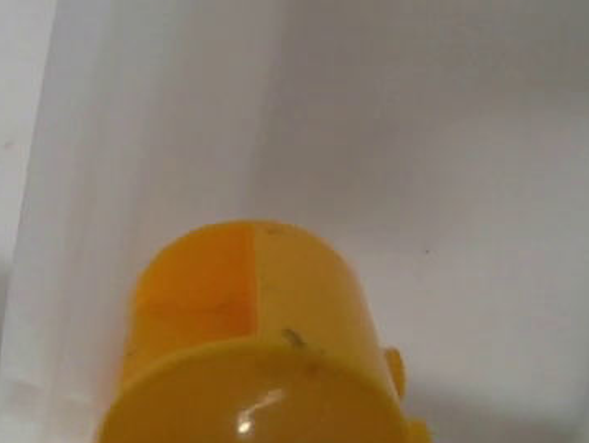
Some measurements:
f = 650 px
Input: I'd like the distance from the camera to the yellow brick at pixel (x=247, y=399).
Output: 7.1 cm
Input: Please report the distance between the lens and the surface at (x=479, y=289).
Output: 16.8 cm
Input: How far into the scene is the surface at (x=473, y=438), counting from the camera?
Output: 17.1 cm
Input: Next, the distance between the yellow brick at pixel (x=247, y=399) and the surface at (x=433, y=203).
Output: 10.7 cm
Input: What's the depth to the surface at (x=533, y=289)?
Output: 16.6 cm
Input: How far does the camera sit from the surface at (x=469, y=376)?
Output: 17.0 cm
Input: Please tell me the depth of the surface at (x=509, y=384) as seen from the camera.
Output: 16.8 cm
